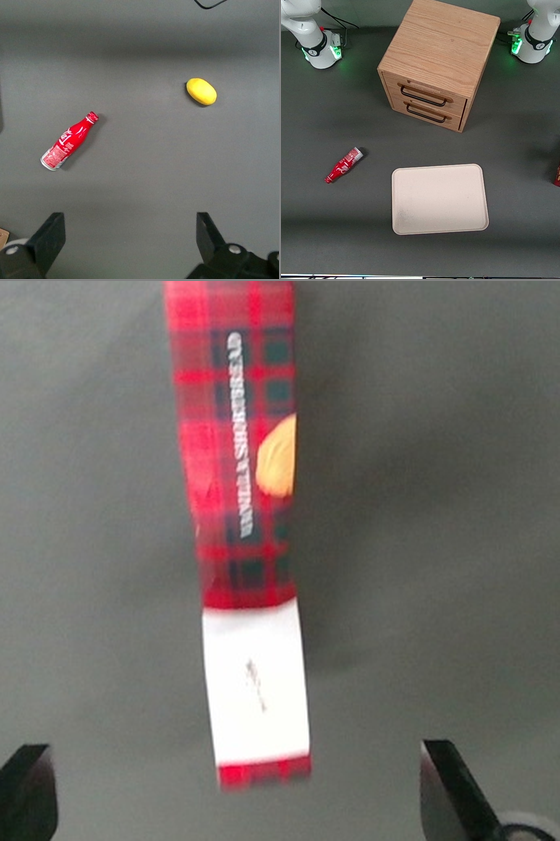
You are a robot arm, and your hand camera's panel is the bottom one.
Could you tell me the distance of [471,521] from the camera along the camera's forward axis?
13.57 inches

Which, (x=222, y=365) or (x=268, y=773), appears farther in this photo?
(x=268, y=773)

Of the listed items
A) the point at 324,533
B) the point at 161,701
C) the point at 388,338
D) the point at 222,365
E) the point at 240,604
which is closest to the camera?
the point at 222,365

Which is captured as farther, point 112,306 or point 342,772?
point 342,772

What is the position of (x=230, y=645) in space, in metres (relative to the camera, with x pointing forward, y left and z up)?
(0.245, 0.019, -0.033)

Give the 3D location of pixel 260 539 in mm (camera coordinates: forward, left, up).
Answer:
(225, 7, 8)

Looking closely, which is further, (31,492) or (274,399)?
(31,492)

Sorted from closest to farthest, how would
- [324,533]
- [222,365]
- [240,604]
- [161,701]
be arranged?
[222,365], [240,604], [324,533], [161,701]

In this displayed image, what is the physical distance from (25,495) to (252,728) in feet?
0.54

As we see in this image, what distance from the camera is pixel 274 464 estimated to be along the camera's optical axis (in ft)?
0.71

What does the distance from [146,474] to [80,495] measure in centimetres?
3.6

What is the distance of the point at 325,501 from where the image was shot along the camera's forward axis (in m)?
0.33

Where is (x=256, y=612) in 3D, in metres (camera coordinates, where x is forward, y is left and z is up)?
(0.238, 0.009, -0.019)

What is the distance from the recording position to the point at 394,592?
0.36 m

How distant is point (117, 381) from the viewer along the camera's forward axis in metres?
0.30

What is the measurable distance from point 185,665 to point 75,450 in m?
0.14

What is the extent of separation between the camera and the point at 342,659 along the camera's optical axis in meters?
0.37

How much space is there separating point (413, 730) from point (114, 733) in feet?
0.61

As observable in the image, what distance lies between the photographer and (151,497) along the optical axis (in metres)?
0.32

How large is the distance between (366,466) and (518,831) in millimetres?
240

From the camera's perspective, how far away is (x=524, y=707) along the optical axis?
401mm

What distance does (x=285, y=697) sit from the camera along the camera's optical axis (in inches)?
10.15

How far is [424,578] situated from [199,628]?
130 millimetres
